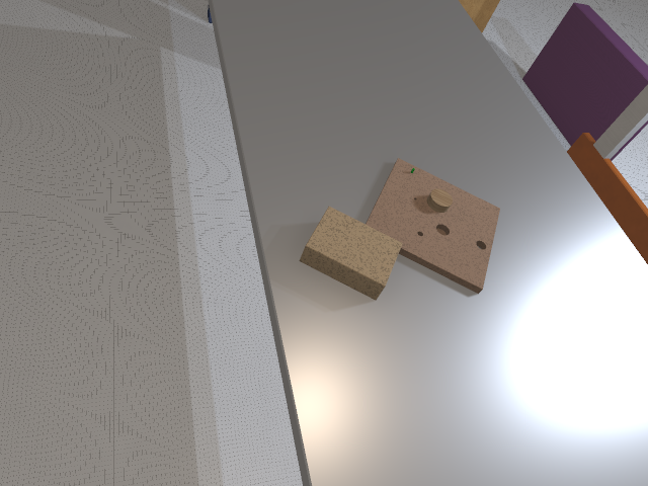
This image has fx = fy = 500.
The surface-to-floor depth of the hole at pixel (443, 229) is 1 cm.
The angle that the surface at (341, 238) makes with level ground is 0°.
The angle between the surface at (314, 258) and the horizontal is 90°.
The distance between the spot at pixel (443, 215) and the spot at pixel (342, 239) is 22 cm.
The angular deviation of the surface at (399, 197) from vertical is 90°.
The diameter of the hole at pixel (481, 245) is 2 cm.
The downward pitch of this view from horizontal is 49°.
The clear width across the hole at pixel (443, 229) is 2 cm.
